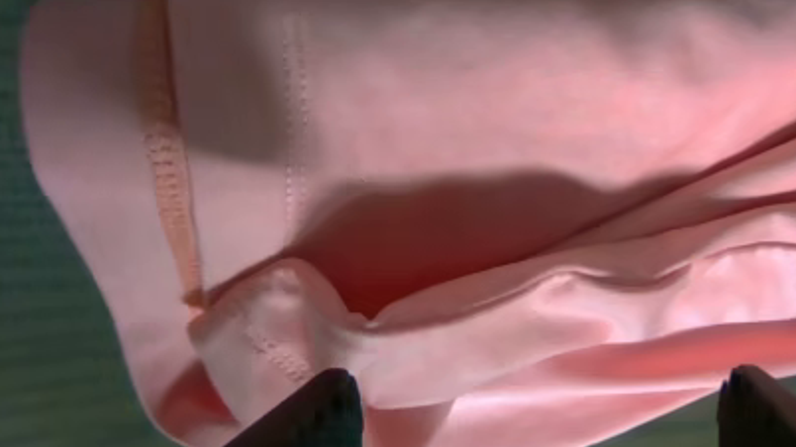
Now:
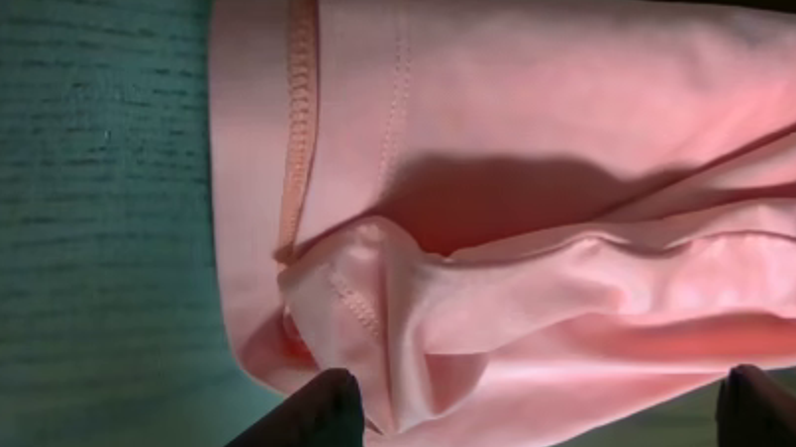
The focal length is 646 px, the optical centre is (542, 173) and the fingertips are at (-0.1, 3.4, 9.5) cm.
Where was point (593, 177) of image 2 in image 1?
[567, 191]
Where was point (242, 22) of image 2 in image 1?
[66, 37]
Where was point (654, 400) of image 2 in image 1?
[654, 413]
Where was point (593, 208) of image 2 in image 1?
[570, 227]
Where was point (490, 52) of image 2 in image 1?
[414, 56]
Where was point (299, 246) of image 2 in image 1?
[210, 291]
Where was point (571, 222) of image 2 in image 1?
[541, 249]
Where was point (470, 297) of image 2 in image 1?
[417, 350]
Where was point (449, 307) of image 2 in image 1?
[387, 366]
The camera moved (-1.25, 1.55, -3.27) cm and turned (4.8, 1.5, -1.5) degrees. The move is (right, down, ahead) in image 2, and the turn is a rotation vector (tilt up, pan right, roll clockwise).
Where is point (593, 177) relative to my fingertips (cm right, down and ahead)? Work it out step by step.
Match in image 1: (567, 191)
Lens distortion: small
With the camera's turn undone = (567, 191) rotated by (-4.8, -1.5, 1.5) degrees = (549, 246)
Parallax in y = 246 − 177 = 69 px
Pixels from centre = 246 − 173 = 73 px
Depth = (focal length × move down − pixels from centre × move ahead) ÷ parallax = (646 × 1.55 − 73 × (-3.27)) ÷ 69 = (1001.3 − (-238.71)) ÷ 69 = 1240.01 ÷ 69 = 18.0 cm
Right of the camera = (x − centre x) × depth ÷ focal length = (593 − 542) × 18.0 ÷ 646 = 1.4 cm
Down from the camera = (y − centre y) × depth ÷ focal length = (177 − 173) × 18.0 ÷ 646 = 0.1 cm
From the fingertips = (right, down, depth) − fingertips = (1.4, 0.1, 18.0) − (-0.1, 3.4, 9.5) = (1.5, -3.3, 8.5) cm
Between the fingers? no
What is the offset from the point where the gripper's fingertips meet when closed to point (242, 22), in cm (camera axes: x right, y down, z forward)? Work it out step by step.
Match in image 1: (66, 37)
Lens distortion: small
With the camera's turn undone = (66, 37) rotated by (-4.8, -1.5, 1.5) degrees = (50, 78)
Parallax in x = 50 − 242 = -192 px
Pixels from centre = 50 − 542 = -492 px
Depth = (focal length × move right − pixels from centre × move ahead) ÷ parallax = (646 × (-1.25) − (-492) × (-3.27)) ÷ (-192) = (-807.5 − 1608.84) ÷ (-192) = -2416.34 ÷ (-192) = 12.6 cm
Right of the camera = (x − centre x) × depth ÷ focal length = (242 − 542) × 12.6 ÷ 646 = -5.9 cm
Down from the camera = (y − centre y) × depth ÷ focal length = (22 − 173) × 12.6 ÷ 646 = -2.9 cm
From the fingertips = (right, down, depth) − fingertips = (-5.9, -2.9, 12.6) − (-0.1, 3.4, 9.5) = (-5.8, -6.3, 3.1) cm
Between the fingers? no
